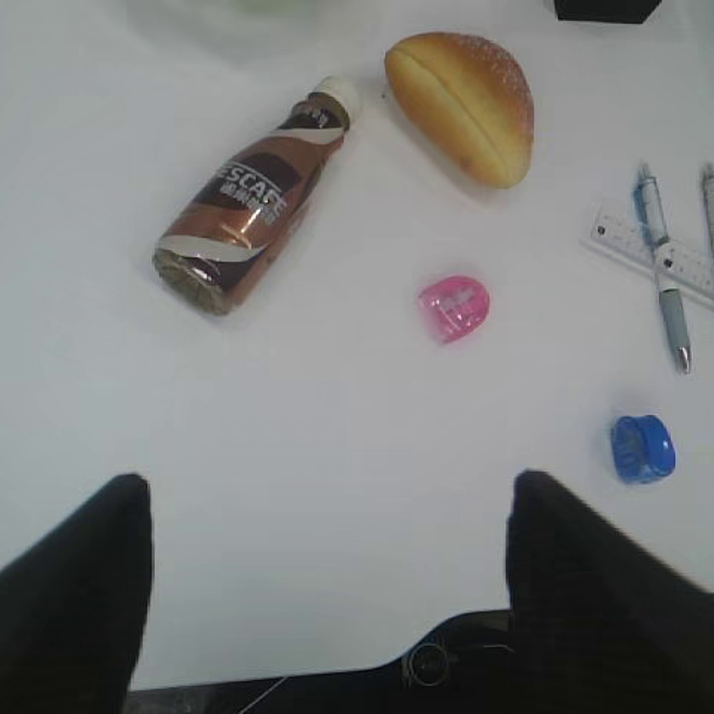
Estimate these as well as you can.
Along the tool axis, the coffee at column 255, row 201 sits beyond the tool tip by 29.9 cm.
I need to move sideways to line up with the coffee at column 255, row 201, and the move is 3.9 cm to the left.
